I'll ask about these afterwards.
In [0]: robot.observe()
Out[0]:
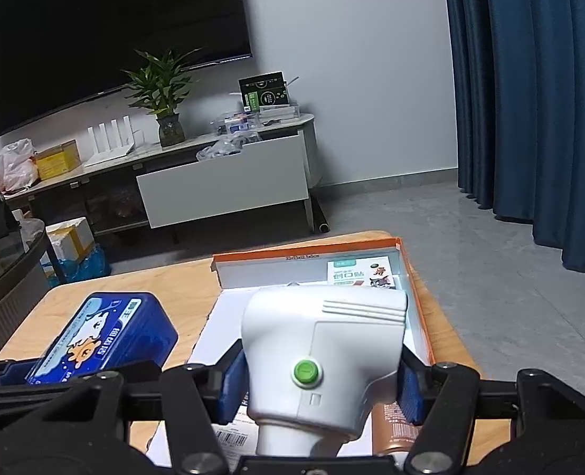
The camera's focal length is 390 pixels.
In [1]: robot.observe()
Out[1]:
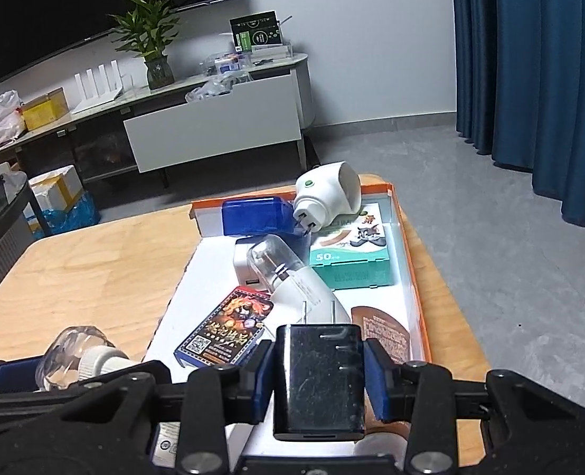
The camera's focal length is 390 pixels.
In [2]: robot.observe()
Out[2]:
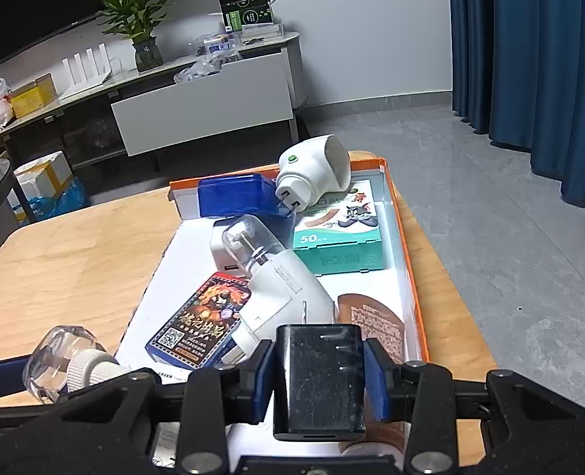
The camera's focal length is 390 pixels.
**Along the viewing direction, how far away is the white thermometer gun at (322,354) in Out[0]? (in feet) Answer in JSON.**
{"result_ft": 0.3}

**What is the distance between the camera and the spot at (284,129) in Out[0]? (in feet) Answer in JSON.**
{"result_ft": 4.6}

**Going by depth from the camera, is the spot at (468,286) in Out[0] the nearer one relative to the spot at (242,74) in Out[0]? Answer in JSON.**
{"result": true}

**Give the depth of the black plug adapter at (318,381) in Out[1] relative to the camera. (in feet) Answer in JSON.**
{"result_ft": 0.4}

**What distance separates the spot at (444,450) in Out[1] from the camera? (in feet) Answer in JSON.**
{"result_ft": 0.2}

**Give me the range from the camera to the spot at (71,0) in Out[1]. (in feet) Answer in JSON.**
{"result_ft": 4.3}

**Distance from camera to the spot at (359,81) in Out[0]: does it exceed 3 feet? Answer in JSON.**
{"result": true}

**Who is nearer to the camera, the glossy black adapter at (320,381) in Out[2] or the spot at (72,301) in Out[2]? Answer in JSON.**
{"result": "glossy black adapter at (320,381) in Out[2]"}

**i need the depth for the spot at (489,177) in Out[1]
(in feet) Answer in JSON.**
{"result_ft": 4.3}

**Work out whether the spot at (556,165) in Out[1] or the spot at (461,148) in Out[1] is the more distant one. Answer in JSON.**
{"result": "spot at (461,148) in Out[1]"}

